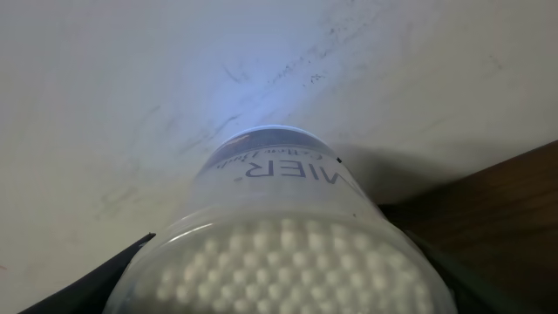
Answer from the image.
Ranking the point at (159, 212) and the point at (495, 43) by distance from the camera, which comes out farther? point at (159, 212)
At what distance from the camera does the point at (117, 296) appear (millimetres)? 62
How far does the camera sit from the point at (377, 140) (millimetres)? 209
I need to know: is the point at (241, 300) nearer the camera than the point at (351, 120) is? yes
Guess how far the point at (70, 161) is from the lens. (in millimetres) 265
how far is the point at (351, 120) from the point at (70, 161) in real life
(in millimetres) 258
